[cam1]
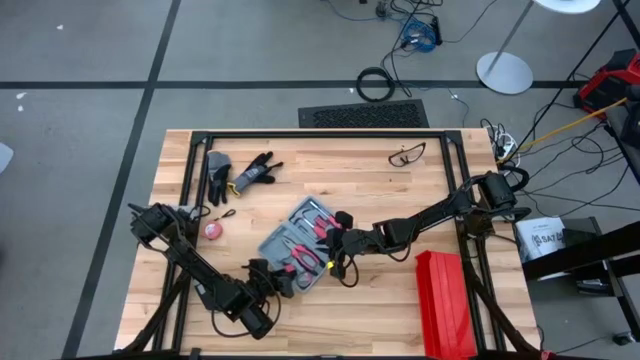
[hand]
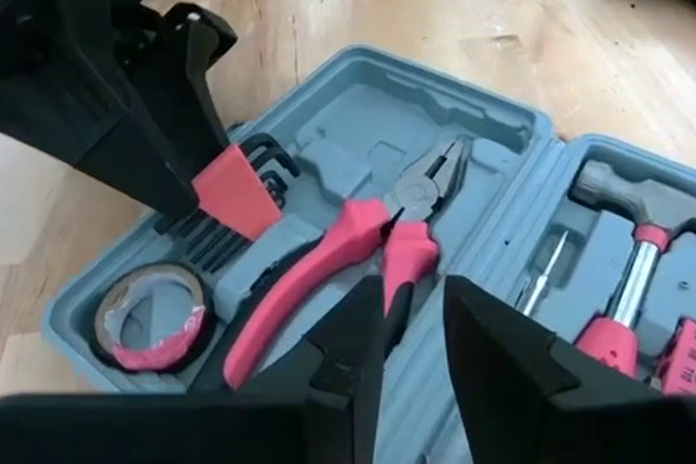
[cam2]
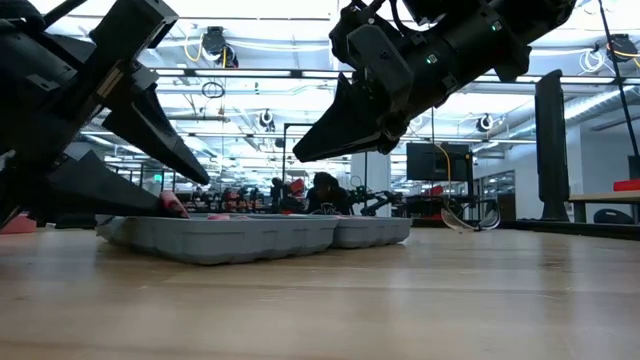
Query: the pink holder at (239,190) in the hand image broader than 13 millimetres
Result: yes
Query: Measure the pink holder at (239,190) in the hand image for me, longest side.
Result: 36 millimetres
